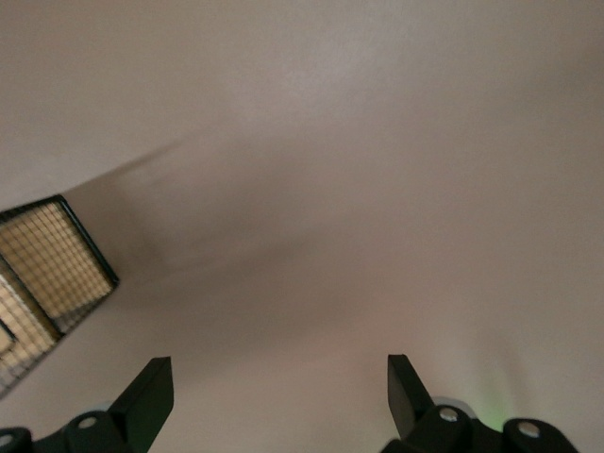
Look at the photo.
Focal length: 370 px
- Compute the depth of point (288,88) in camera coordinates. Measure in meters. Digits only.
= 0.486
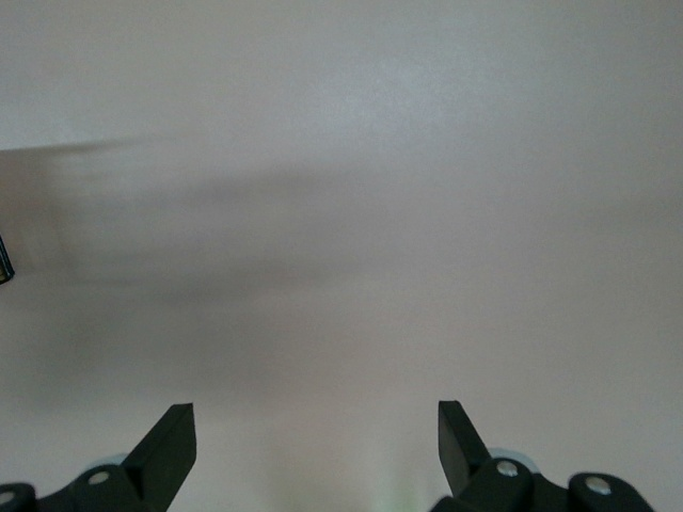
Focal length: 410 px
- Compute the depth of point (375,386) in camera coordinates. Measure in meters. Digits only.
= 0.589
